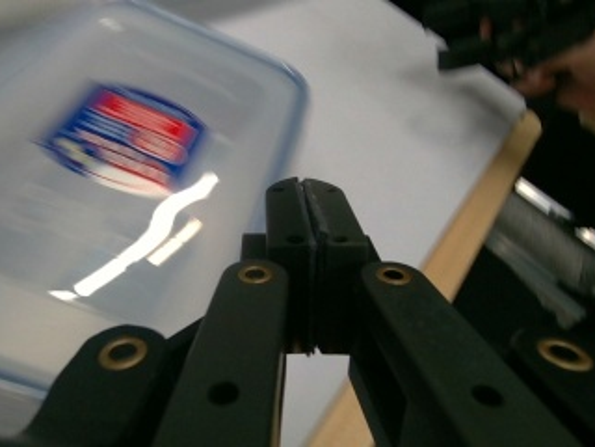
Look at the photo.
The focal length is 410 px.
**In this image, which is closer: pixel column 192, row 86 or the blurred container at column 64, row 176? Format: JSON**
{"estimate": "blurred container at column 64, row 176"}

